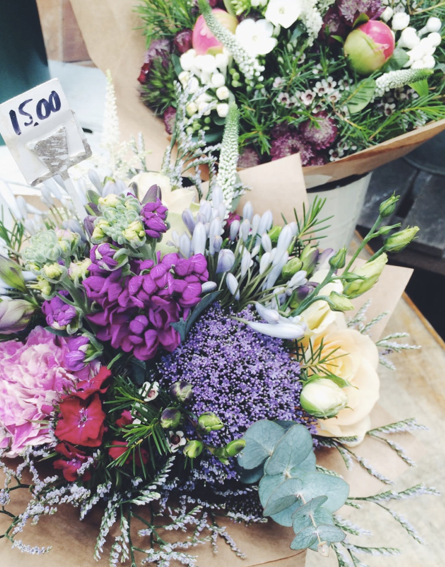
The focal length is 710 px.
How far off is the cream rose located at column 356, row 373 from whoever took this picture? 17.8 inches
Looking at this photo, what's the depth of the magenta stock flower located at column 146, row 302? 15.0 inches
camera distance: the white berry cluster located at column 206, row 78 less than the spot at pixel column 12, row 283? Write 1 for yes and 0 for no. 0
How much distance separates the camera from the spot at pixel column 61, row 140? 15.9 inches
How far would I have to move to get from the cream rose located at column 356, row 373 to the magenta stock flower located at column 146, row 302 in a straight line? 6.0 inches
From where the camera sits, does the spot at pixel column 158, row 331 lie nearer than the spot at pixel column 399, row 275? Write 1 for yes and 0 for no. 1
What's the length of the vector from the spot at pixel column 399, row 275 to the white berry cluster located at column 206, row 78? 8.3 inches
